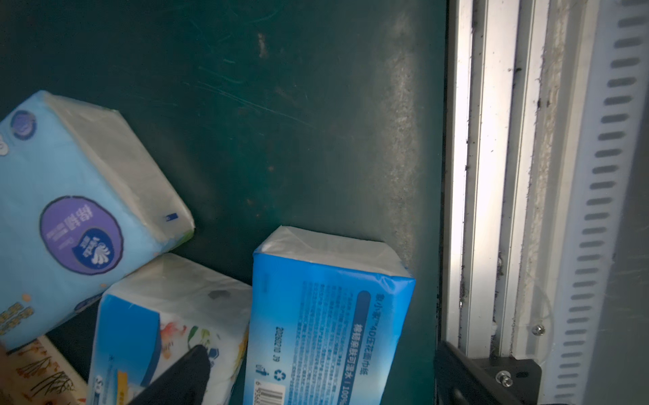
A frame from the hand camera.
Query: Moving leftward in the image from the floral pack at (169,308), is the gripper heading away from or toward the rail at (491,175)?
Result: away from
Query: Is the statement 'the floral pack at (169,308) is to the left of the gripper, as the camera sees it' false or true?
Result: true
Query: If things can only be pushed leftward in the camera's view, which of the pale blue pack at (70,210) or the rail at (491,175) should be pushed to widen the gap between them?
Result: the pale blue pack
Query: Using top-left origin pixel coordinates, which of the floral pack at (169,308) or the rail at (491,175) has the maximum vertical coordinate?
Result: the floral pack
